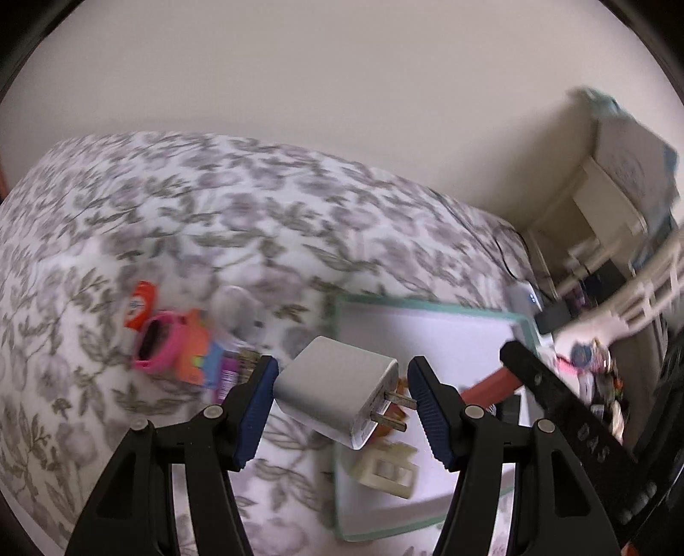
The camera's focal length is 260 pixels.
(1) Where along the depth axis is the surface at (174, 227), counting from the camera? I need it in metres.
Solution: 0.27 m.
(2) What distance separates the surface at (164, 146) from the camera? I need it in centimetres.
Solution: 35 cm.
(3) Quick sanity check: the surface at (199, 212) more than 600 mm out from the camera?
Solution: No.
